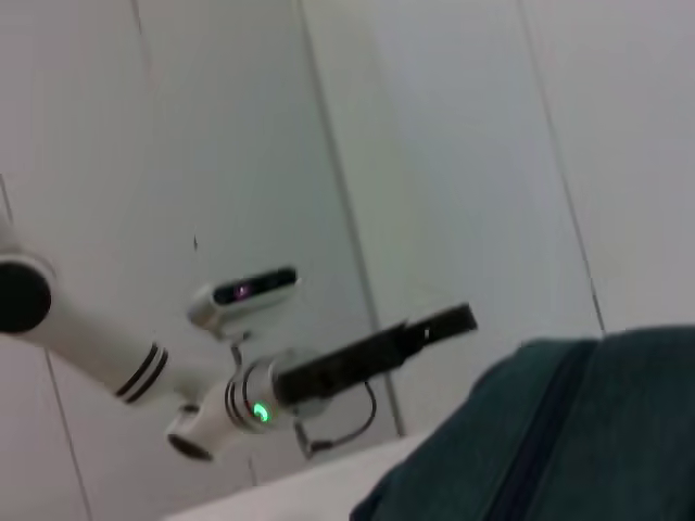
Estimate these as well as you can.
Point (326, 79) is at a depth of 149 cm.
The estimated depth of point (451, 84) from the camera is 99 cm.
Looking through the camera, point (353, 295) is about 154 cm away.
Between point (62, 157) and point (657, 223), the nearer to the camera turns out to be point (657, 223).
Relative to the camera, point (642, 253) sits at a depth of 73 cm.
Point (201, 23) is at a depth of 150 cm.
